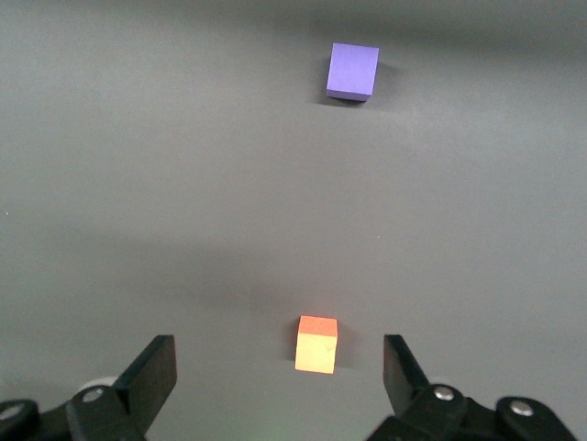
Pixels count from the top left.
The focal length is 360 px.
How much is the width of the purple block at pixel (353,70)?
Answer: approx. 2.5 inches
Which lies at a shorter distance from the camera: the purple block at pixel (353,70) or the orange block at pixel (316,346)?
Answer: the purple block
